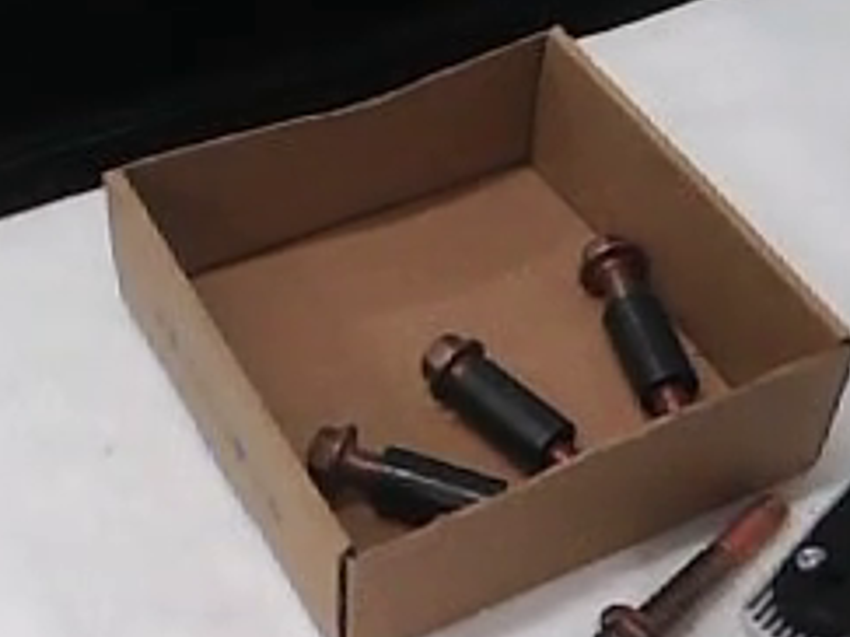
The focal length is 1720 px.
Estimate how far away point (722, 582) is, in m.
0.454
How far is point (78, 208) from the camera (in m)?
0.545
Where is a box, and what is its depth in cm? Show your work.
Location: (578, 516)
Edges: (200, 435), (731, 208)
Size in the image = √((731 - 200)² + (435 - 208)²) = 577 px
True size ≈ 15.8 cm
Distance = focal length × true size / size in the image = 1720 × 15.8 / 577 = 47.1 cm
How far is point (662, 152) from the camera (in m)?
0.487
